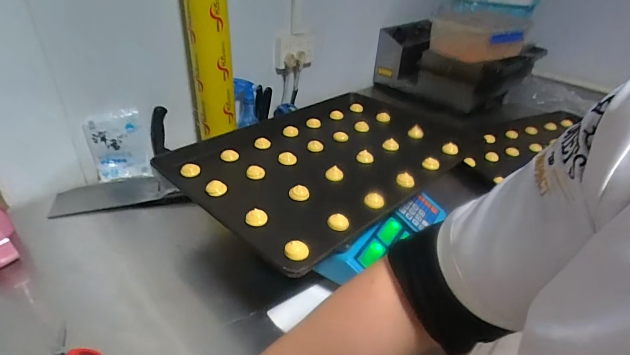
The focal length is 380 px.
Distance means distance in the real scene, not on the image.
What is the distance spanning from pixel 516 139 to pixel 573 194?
3.205 ft

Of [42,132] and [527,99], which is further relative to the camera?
[527,99]

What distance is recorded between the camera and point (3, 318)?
751mm

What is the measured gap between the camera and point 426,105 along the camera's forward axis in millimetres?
1274

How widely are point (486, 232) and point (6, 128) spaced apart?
0.894m

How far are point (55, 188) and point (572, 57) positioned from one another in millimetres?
1772

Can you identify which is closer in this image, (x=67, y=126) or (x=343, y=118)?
(x=67, y=126)

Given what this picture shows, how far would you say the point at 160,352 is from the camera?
1.827 ft

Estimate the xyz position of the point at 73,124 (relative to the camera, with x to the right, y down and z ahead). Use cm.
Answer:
(-51.1, -11.2, 79.6)

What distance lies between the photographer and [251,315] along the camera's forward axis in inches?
23.09

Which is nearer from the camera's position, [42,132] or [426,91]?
[42,132]

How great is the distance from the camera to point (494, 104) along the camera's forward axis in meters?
1.339

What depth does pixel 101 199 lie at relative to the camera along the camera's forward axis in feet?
2.856

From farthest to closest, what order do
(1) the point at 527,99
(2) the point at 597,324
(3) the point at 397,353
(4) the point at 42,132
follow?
(1) the point at 527,99
(4) the point at 42,132
(3) the point at 397,353
(2) the point at 597,324

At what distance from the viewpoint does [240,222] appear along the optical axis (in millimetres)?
748

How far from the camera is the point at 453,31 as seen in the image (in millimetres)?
1166

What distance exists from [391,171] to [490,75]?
0.717 meters

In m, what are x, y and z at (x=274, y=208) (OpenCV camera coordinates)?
(-0.080, 0.061, 0.747)

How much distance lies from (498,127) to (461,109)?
0.167m

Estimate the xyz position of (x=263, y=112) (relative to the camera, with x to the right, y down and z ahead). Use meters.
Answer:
(-0.153, -0.192, 1.113)

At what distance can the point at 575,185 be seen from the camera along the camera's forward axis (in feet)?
0.738

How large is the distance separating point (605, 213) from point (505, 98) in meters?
1.224

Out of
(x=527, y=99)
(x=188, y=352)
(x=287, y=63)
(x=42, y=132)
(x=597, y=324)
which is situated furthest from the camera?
(x=527, y=99)
